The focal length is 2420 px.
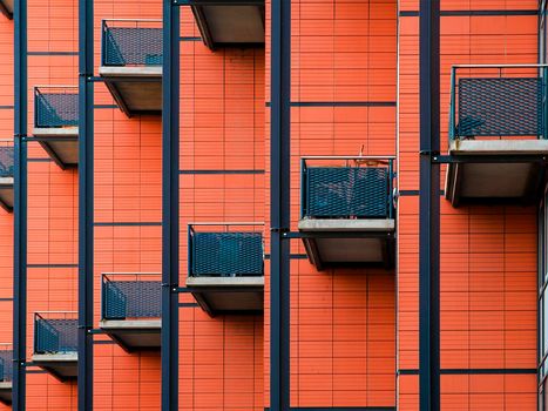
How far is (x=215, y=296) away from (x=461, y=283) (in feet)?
28.4

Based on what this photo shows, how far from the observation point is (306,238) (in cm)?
4190

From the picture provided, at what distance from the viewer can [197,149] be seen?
48.0m

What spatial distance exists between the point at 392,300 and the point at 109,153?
406 inches

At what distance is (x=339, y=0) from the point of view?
44.3 meters

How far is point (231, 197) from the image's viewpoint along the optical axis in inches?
1909

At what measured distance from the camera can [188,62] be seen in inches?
1908

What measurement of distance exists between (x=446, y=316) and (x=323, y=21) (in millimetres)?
7249

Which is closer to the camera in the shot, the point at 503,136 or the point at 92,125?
the point at 503,136

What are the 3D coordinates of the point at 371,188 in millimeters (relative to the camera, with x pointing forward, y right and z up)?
(41890, 1684, 294)

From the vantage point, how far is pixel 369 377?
43.4m

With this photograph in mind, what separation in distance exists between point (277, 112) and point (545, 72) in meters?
6.35

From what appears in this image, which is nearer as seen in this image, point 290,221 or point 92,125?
point 290,221

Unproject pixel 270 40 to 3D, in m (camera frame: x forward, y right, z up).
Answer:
(43.72, -0.06, 2.97)

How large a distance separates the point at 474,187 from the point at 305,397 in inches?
217

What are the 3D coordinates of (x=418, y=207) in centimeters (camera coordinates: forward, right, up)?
(3988, 238, -3)

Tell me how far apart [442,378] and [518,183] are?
3384 millimetres

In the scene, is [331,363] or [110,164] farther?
[110,164]

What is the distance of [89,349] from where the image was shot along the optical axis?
169 ft

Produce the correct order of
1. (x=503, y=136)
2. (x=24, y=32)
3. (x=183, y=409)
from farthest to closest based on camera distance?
(x=24, y=32), (x=183, y=409), (x=503, y=136)

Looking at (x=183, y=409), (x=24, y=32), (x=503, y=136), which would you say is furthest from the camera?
(x=24, y=32)

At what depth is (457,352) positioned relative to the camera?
129ft

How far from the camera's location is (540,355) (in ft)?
129
